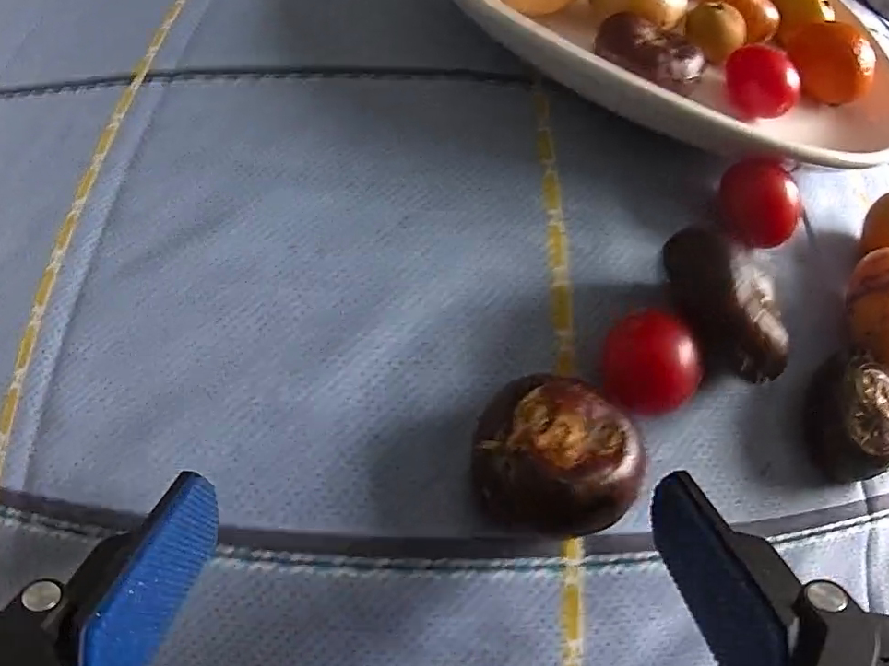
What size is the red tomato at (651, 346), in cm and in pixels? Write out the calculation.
Real size ~ 2.6 cm
Endpoints: (651, 309), (651, 414)
Apparent size = 414 - 309 = 105 px
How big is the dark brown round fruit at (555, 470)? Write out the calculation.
Real size ~ 3.5 cm
Endpoints: (545, 534), (571, 379)
Apparent size = sqrt((571 - 545)**2 + (534 - 379)**2) = 157 px
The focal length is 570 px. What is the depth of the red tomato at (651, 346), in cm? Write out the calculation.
Depth = focal length * real size / apparent size = 570 * 2.6 / 105 = 14.1 cm
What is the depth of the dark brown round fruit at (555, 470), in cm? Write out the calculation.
Depth = focal length * real size / apparent size = 570 * 3.5 / 157 = 12.7 cm
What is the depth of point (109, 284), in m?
0.15
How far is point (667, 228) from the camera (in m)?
0.17
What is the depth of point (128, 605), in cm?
7.1
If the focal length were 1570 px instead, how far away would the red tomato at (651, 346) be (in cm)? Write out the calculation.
Depth = focal length * real size / apparent size = 1570 * 2.6 / 105 = 38.9 cm
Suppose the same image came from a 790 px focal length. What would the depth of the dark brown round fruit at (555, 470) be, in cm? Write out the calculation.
Depth = focal length * real size / apparent size = 790 * 3.5 / 157 = 17.6 cm
